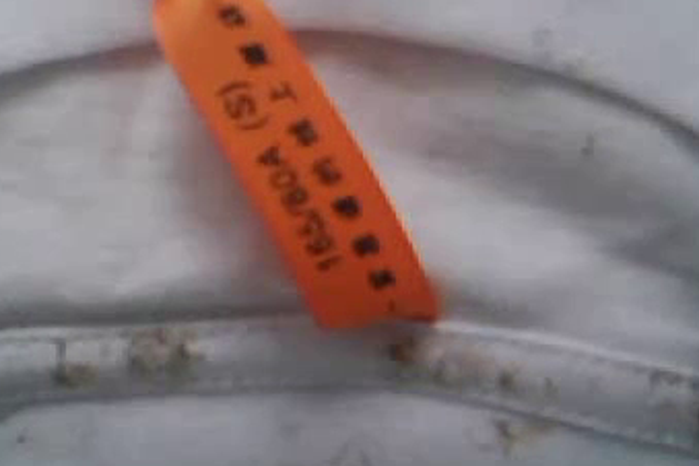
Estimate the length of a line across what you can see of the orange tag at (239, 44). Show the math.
Actual size ≈ 1.2 cm
Edges: (180, 83), (279, 19)
Size in the image = √((279 - 180)² + (83 - 19)²) = 118 px
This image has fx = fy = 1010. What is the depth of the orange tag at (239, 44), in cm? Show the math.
Distance from the camera = focal length · actual size / size in the image = 1010 · 1.2 / 118 = 10.3 cm
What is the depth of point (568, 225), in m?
0.116
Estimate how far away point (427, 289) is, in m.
0.109
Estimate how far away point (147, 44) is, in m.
0.111
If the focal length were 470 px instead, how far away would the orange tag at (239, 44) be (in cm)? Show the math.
Distance from the camera = focal length · actual size / size in the image = 470 · 1.2 / 118 = 4.8 cm
